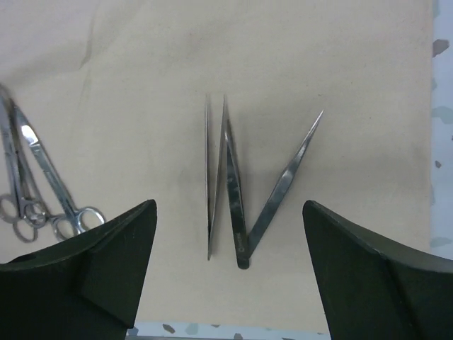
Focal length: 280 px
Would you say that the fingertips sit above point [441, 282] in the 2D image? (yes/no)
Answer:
Yes.
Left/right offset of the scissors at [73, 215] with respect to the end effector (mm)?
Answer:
left by 145
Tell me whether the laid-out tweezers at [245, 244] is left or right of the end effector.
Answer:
right
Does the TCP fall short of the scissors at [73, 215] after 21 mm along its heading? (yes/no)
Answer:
Yes.
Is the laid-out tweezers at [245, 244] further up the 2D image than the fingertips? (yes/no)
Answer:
No.
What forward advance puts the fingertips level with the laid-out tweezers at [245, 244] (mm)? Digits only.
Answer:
19
